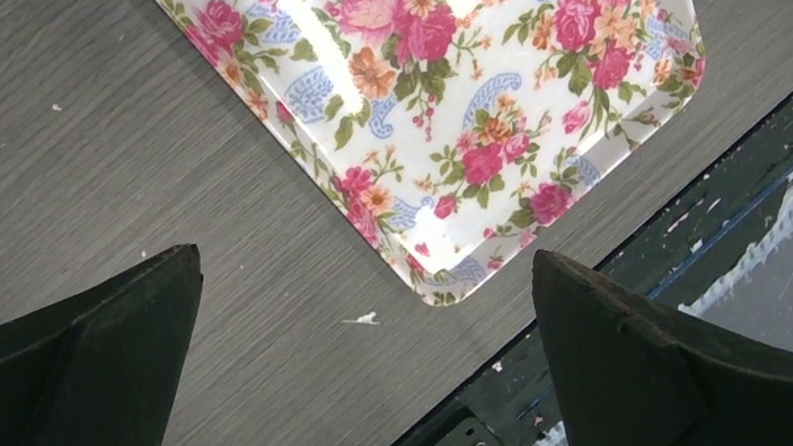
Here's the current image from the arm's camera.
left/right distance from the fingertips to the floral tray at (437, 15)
Close to 0.031 metres right.
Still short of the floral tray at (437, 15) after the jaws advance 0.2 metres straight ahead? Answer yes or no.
no
